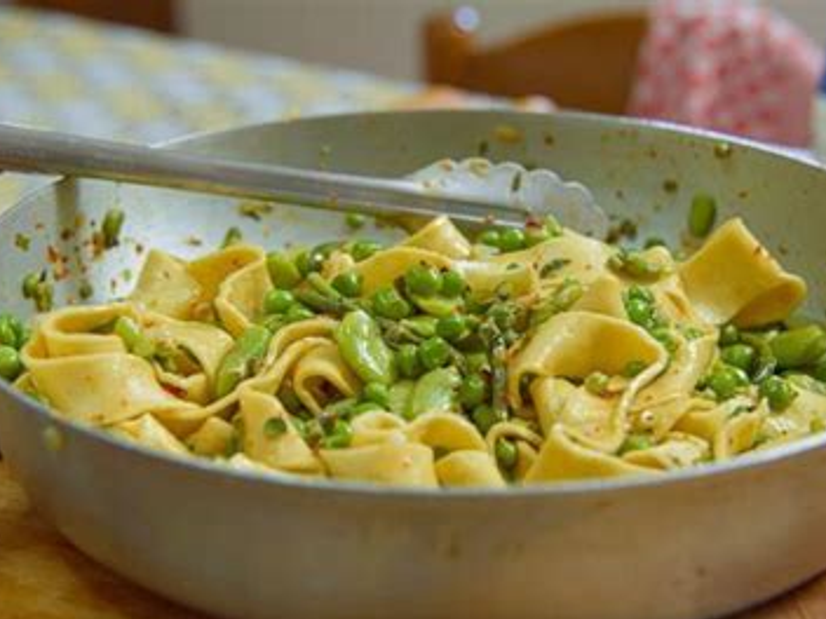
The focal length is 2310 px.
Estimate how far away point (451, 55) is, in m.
1.41
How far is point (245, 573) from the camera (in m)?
0.70
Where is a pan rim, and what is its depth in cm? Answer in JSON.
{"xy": [538, 488], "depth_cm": 67.2}
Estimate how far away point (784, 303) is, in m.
0.91
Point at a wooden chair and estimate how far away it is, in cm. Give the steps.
Location: (540, 59)
Endpoints: (423, 55), (634, 62)
Apparent span = √((634 − 423)² + (62 − 55)²) = 211 px
Actual span ≈ 12.9 cm
Depth = focal length × actual span ÷ apparent span = 2310 × 12.9 ÷ 211 = 141.2 cm
